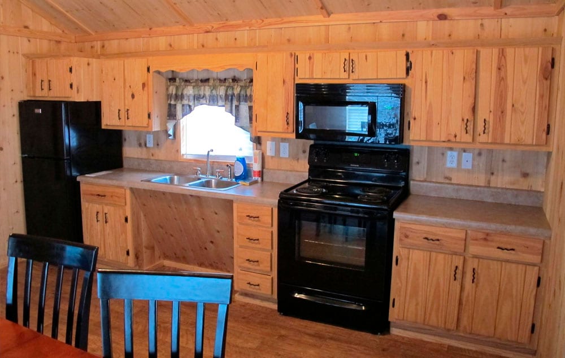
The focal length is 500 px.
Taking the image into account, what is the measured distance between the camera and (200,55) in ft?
12.8

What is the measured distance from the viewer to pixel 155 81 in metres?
4.14

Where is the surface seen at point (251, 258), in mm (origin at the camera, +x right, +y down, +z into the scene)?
(-222, 573, 3629)

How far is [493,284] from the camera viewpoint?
2.96 metres

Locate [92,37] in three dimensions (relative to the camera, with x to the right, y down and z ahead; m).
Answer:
(-1.77, -1.32, 4.68)

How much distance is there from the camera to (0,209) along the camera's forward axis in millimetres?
4441

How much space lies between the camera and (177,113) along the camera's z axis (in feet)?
14.1

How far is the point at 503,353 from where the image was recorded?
10.1ft

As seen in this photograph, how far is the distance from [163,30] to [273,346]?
2.74 meters

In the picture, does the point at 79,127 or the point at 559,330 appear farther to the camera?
the point at 79,127

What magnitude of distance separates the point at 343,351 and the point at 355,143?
146 centimetres

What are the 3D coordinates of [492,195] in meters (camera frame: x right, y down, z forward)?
(1.41, 0.11, 3.37)

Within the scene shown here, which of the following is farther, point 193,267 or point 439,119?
point 193,267

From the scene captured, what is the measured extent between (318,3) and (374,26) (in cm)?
42

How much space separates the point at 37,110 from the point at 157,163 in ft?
3.57

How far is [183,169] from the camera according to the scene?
445 cm

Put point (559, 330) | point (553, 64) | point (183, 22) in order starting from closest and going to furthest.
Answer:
point (559, 330), point (553, 64), point (183, 22)

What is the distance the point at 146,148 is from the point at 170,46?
0.96m

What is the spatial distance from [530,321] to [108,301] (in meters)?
2.42

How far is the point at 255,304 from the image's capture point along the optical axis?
147 inches

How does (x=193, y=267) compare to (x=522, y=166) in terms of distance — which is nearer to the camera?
(x=522, y=166)

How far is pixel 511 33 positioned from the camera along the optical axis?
313cm

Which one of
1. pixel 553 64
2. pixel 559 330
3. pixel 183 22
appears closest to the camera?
pixel 559 330
